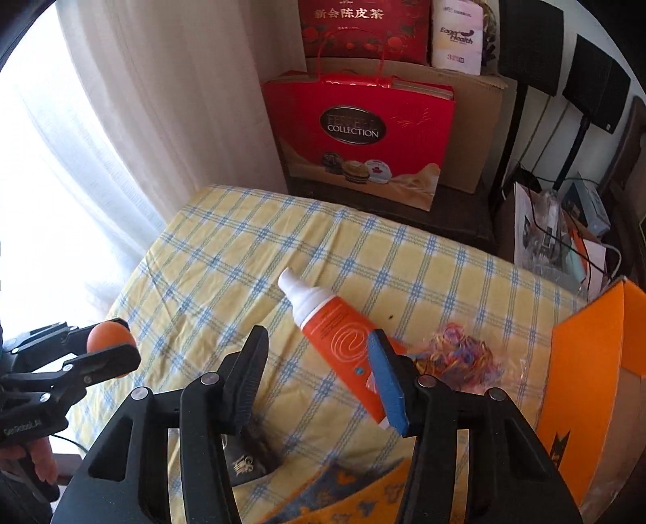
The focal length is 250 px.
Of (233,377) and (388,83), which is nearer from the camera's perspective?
(233,377)

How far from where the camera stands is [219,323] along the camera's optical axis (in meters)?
0.191

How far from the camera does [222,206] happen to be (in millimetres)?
269

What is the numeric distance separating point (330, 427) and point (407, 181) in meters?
0.416

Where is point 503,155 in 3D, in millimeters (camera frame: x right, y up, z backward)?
(510, 306, -484)

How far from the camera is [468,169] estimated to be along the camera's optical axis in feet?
1.375

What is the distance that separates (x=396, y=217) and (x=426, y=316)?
1.057ft

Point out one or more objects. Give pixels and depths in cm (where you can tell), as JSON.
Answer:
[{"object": "dark pouch", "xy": [246, 464], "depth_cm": 10.8}, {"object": "orange patterned cloth", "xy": [351, 496]}, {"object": "white cap", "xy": [310, 304], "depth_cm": 15.6}, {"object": "orange box", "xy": [594, 371]}]

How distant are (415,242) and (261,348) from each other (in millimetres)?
162

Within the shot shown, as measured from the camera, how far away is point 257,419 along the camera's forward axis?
5.86 inches

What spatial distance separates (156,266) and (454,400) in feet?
0.937

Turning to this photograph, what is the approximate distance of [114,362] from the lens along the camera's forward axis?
0.102m

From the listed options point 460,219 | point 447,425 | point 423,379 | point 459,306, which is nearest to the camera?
point 447,425

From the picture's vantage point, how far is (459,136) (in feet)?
1.204

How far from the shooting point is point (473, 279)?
7.12 inches

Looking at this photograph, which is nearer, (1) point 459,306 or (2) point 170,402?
(2) point 170,402

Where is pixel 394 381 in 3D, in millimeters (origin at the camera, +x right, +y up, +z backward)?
(27, -40, -78)

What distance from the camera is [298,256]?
21.4cm
